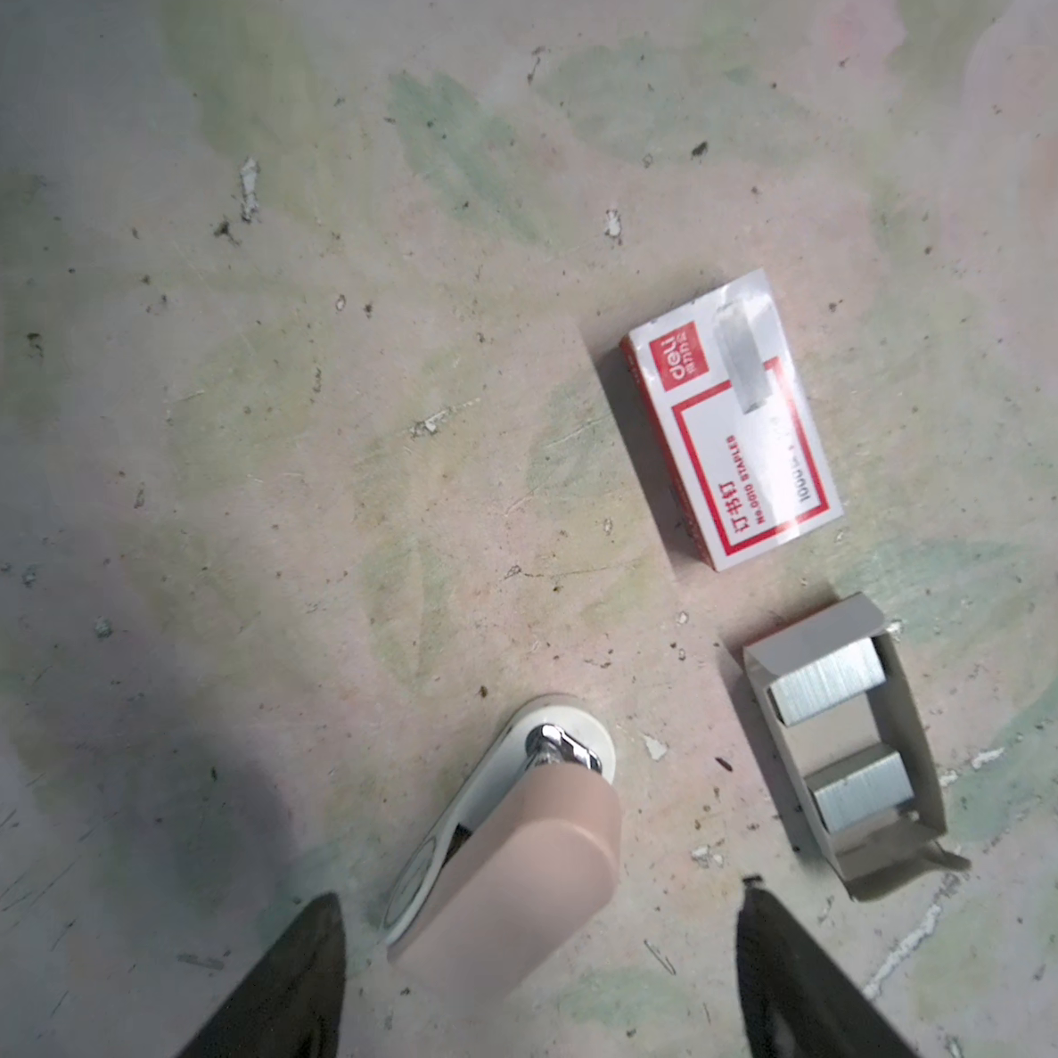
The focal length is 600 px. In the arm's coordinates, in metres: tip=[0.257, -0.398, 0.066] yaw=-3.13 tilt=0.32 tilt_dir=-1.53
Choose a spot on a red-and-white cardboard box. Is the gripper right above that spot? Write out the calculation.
Red-and-white cardboard box: pixel (711, 357)
Spot straight below the gripper: (532, 865)
Gap right in the image ≈ 0.038 m
Gap up in the image ≈ 0.086 m
Image right, in the arm's axes = (cos(yaw), sin(yaw)) = (cos(-3.13), sin(-3.13)) = (-1.000, -0.012)
Image up, in the arm's axes = (-sin(yaw), cos(yaw)) = (0.012, -1.000)
Move = gap right × image right + gap up × image up = 0.038 × (-1.000, -0.012) + 0.086 × (0.012, -1.000) = (-0.037, -0.086) m
Target = tip + move = (0.257, -0.398) + (-0.037, -0.086) = (0.220, -0.484) m
Length of the move = √((-0.037)² + (-0.086)²) = 0.094 m
Lined up (within 0.02 m)? 0.094 ≥ 0.02, so no
